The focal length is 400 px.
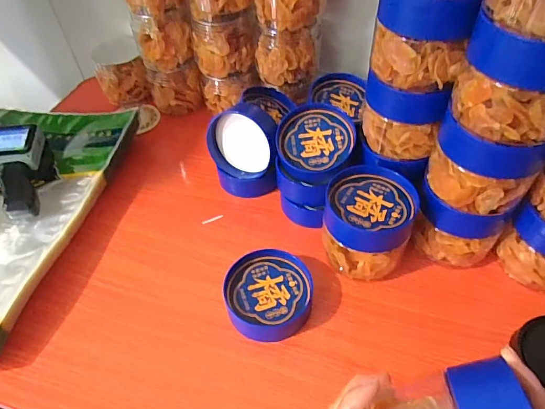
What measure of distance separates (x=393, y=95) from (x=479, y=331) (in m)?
0.263

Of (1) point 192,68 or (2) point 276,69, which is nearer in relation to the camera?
(2) point 276,69

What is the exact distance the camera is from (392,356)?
0.399m

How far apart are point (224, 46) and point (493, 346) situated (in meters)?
0.496

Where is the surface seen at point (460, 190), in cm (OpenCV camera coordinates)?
(18.2, -1.4, 38.9)

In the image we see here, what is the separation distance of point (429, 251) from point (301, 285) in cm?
15.4

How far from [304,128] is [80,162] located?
36.0 cm

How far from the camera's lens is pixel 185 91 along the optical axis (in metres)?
0.665

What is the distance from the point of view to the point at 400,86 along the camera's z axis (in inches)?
15.20

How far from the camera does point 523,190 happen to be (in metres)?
0.374

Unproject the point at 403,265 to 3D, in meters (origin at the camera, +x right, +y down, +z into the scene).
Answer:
(0.151, 0.071, 0.464)

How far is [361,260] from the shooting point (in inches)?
17.12

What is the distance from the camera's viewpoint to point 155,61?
0.611 m

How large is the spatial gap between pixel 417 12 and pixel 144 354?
41.4 cm

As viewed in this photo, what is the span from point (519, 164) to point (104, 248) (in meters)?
0.474

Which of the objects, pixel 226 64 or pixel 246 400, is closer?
pixel 246 400

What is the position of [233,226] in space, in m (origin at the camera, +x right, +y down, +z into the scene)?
(-0.051, 0.029, 0.525)

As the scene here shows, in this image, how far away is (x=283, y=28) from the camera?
1.680 ft

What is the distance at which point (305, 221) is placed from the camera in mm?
519

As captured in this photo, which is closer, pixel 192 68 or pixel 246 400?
pixel 246 400

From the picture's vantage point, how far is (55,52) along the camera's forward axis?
2.601 feet

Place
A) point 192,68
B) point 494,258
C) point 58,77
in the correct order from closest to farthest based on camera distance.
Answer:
point 494,258, point 192,68, point 58,77

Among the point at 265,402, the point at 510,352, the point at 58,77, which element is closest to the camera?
the point at 510,352
